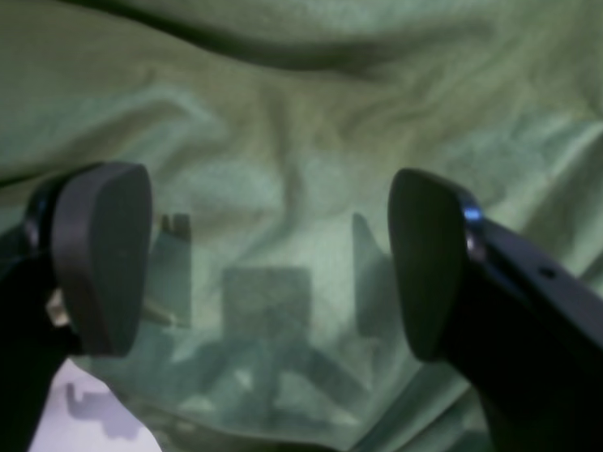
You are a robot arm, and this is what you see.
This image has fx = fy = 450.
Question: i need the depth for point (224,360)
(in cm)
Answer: I'd estimate 19.4 centimeters.

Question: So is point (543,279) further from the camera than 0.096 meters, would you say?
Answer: no

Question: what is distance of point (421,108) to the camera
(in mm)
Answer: Its depth is about 166 millimeters.

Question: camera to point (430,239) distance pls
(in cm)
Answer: Depth: 9.1 centimeters.

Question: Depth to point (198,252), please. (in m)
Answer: About 0.176 meters.

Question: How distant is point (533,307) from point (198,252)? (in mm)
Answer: Somewhere around 132 millimeters.

